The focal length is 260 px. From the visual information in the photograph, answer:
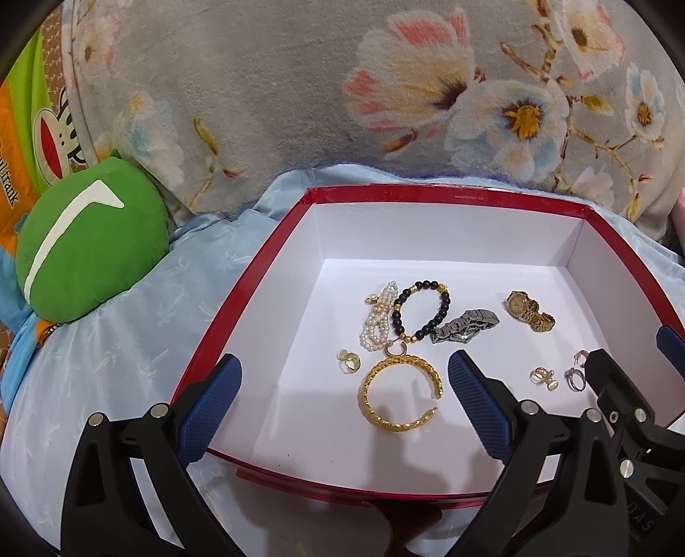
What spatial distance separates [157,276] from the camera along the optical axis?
0.313m

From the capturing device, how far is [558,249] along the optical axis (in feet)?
0.773

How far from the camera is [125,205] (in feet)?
1.044

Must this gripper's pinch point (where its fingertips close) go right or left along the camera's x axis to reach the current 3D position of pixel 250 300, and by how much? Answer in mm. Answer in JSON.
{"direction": "left", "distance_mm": 57}

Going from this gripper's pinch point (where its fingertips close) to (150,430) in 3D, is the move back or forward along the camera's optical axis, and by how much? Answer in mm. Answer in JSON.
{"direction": "back", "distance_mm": 79}

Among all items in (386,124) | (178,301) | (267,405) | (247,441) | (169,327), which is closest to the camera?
(247,441)

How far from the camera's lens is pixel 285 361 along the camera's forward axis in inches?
8.13

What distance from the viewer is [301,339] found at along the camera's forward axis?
22.7 cm

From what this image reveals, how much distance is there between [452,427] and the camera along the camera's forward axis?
14.6 cm

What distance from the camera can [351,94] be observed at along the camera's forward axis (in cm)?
28.5

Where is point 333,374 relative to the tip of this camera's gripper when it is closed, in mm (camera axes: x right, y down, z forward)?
(-7, 40, 64)

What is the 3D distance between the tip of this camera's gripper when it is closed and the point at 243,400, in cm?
7.3

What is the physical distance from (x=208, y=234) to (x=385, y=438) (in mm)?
366

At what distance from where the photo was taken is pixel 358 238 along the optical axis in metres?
0.284

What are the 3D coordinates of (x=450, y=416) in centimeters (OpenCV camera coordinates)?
(7.4, 9.5, 15.3)

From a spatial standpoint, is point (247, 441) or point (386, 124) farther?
point (386, 124)

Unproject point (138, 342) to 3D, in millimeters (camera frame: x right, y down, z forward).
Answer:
(-232, 73, 227)

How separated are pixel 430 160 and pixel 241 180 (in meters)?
0.296

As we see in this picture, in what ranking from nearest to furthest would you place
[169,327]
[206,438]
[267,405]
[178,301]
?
1. [206,438]
2. [267,405]
3. [169,327]
4. [178,301]

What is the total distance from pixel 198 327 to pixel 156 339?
0.056 metres

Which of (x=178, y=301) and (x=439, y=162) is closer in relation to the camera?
(x=178, y=301)

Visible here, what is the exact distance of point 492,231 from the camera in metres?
0.246

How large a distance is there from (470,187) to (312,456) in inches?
10.40

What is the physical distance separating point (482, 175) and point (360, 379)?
0.353 m

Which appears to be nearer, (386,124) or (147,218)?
(386,124)

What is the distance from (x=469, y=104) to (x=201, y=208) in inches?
18.43

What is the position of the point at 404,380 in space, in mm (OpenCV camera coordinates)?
(46, 76, 183)
